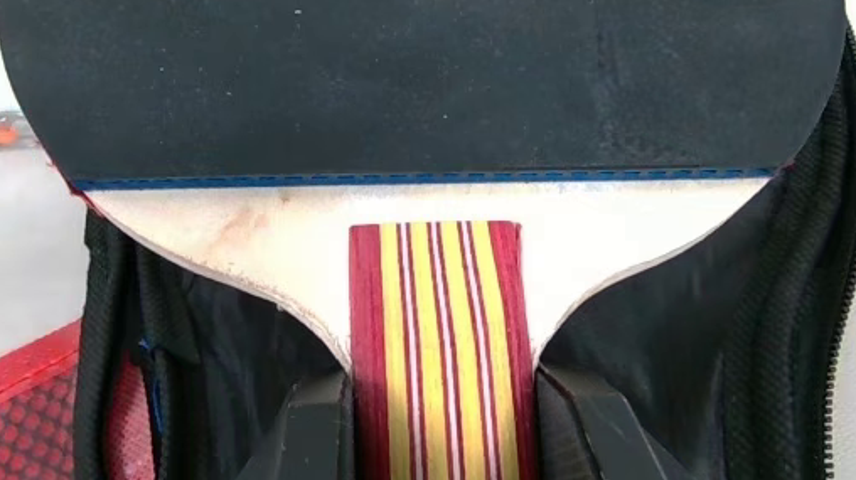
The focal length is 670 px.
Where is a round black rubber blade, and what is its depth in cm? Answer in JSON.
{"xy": [418, 46], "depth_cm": 10.4}
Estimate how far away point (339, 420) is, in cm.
7.3
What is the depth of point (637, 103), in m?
0.105
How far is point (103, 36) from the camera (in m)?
0.101
